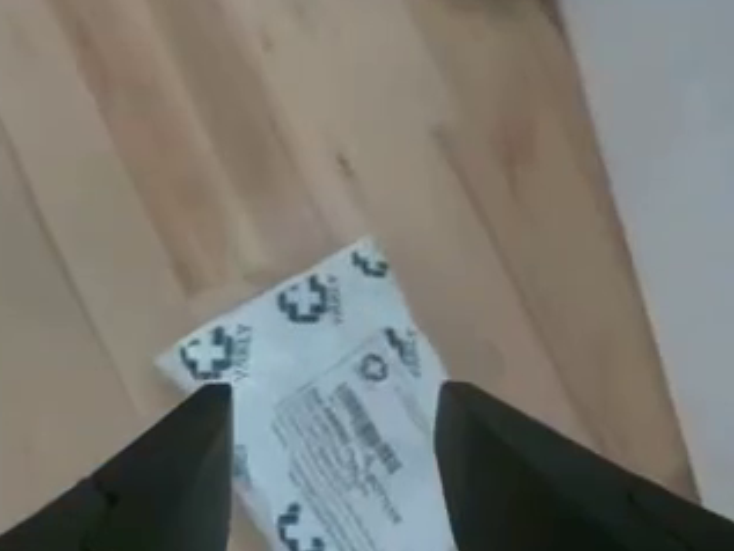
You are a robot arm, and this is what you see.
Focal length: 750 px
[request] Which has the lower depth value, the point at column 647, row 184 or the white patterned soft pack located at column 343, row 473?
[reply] The white patterned soft pack located at column 343, row 473
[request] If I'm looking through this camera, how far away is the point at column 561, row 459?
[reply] Around 8.2 centimeters
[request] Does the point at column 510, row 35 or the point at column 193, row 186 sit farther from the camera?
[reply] The point at column 510, row 35
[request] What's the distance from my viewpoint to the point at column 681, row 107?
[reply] Around 34.0 centimeters
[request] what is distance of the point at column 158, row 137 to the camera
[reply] Around 36.0 centimeters
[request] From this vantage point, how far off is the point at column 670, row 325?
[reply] Around 40.0 centimeters
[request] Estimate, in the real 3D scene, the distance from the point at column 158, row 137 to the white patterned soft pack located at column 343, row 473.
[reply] Around 18.3 centimeters
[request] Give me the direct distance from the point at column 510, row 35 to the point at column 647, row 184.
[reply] Around 11.5 centimeters
